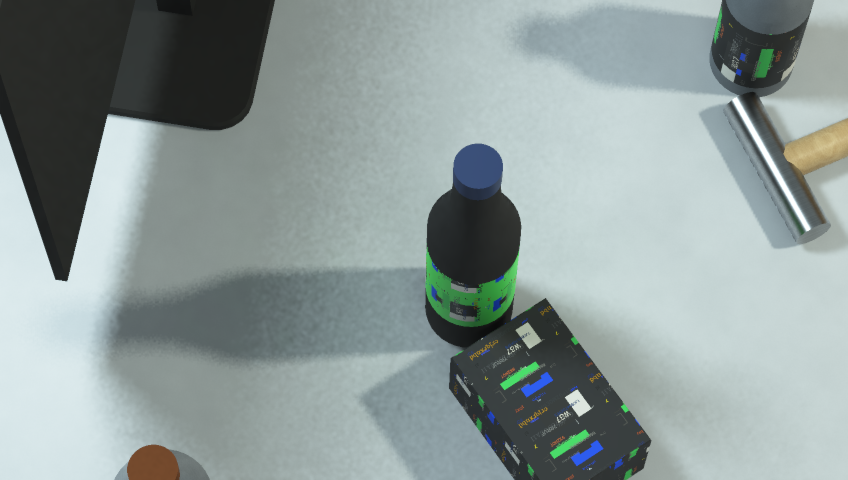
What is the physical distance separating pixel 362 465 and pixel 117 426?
16.7 cm

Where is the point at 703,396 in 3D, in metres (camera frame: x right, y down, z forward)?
(0.189, 0.106, 1.720)

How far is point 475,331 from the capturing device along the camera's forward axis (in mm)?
1704

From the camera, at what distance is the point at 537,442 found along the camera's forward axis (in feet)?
5.389

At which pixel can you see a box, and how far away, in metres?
[546,403], 1.653 metres

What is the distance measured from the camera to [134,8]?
182.1cm

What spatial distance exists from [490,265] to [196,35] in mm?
333

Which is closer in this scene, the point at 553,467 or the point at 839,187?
the point at 553,467

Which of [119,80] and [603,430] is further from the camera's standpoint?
[119,80]

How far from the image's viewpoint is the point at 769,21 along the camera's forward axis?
170.4cm

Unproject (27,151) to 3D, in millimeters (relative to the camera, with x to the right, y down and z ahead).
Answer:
(-230, -51, 1476)

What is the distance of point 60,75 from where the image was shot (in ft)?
5.029

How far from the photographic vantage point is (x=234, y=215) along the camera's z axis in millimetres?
1769

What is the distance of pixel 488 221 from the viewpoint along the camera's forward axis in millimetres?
1574

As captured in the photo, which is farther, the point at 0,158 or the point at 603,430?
the point at 0,158

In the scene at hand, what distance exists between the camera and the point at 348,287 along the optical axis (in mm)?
1749

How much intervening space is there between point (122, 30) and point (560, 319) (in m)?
0.351

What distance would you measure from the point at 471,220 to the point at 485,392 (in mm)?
142
